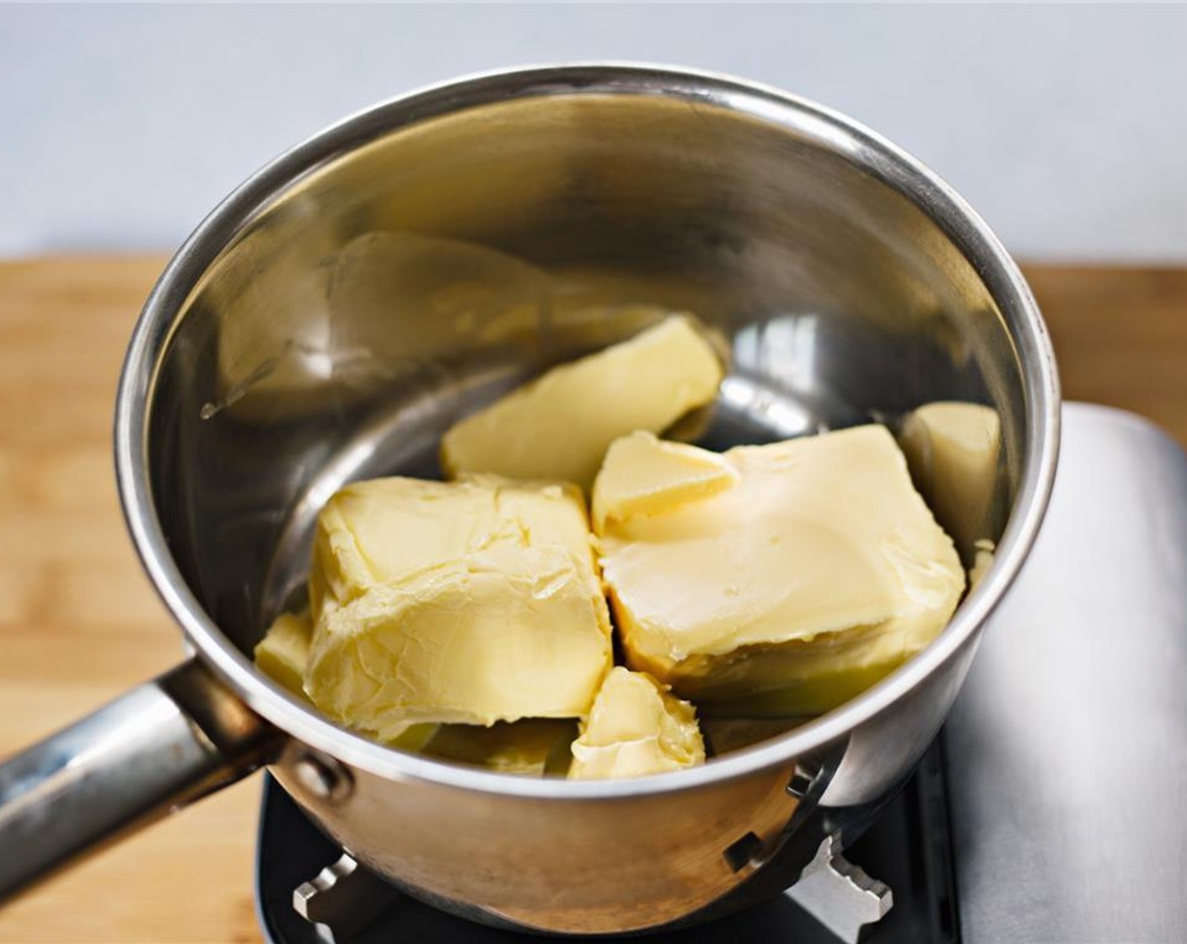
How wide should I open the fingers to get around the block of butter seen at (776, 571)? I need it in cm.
6.8 centimetres
